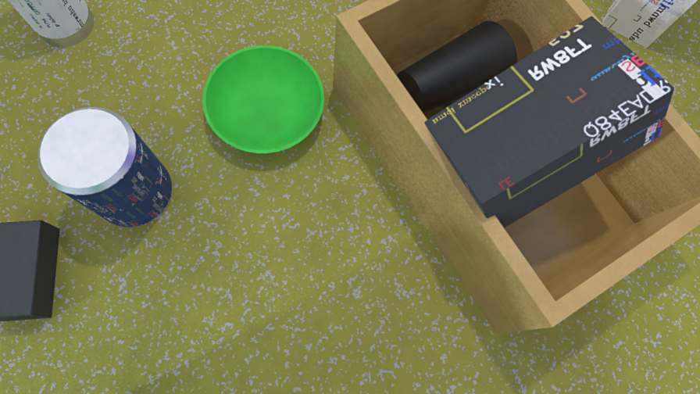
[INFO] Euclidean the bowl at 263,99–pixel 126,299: 237 millimeters
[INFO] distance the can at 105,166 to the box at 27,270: 133 millimeters
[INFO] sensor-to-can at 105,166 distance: 382 millimeters
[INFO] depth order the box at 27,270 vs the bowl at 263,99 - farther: the bowl
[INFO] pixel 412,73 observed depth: 469 millimeters
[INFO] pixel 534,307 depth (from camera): 366 millimeters
